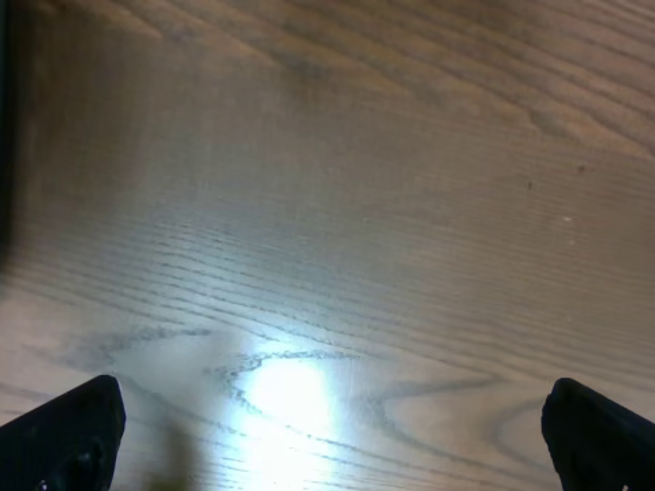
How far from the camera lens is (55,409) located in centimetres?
7.7

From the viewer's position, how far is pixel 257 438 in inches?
13.24

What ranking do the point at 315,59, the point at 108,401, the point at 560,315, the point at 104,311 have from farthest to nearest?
the point at 560,315 > the point at 104,311 > the point at 315,59 > the point at 108,401

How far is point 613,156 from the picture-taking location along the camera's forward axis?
0.309 meters

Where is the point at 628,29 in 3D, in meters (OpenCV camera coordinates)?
(0.200, -0.144, 0.291)

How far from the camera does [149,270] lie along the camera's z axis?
30.2 centimetres

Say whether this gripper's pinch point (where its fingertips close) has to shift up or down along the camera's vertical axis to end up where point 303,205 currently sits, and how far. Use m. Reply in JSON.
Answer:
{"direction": "up", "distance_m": 0.061}

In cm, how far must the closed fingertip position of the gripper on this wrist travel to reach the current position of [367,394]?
25.4

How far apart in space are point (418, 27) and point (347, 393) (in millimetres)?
259

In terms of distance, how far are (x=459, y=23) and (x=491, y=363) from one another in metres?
0.242

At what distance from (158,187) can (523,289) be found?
0.267 m

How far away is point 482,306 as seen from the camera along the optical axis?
1.068ft

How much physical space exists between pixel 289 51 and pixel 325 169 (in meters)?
0.077

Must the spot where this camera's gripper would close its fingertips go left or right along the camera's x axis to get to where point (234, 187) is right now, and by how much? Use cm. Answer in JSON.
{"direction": "left", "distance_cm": 6.2}

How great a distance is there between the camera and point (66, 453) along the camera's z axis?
0.259 feet

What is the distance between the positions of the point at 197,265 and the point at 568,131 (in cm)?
27.1

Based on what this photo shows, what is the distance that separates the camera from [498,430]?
0.349 m

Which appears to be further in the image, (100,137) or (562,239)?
(562,239)

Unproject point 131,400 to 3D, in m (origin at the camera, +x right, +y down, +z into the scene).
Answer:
(-0.143, 0.113, 0.323)

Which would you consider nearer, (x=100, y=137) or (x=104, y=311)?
(x=100, y=137)

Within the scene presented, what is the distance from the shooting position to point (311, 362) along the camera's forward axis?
32.6 cm

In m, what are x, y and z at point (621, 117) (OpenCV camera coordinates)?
(0.204, -0.089, 0.303)

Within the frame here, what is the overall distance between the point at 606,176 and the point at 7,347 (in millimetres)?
438

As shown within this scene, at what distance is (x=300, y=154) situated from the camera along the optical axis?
293 mm

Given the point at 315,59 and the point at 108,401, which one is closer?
the point at 108,401

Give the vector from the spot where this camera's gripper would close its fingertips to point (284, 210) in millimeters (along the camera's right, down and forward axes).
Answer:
(-29, -57, 205)

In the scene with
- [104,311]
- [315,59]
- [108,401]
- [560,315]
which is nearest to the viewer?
[108,401]
